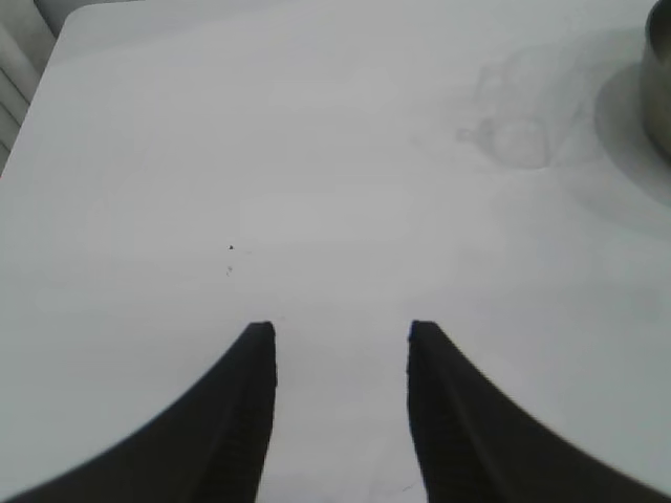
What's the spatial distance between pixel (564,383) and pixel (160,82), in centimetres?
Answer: Around 42 cm.
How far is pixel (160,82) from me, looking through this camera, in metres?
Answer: 0.50 m, roughly.
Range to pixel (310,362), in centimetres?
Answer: The camera is 34 cm from pixel (310,362).
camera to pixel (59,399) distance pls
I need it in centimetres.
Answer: Somewhere near 33 cm.
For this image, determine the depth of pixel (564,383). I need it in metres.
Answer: About 0.32 m from the camera.
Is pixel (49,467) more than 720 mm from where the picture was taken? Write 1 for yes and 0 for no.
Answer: 0
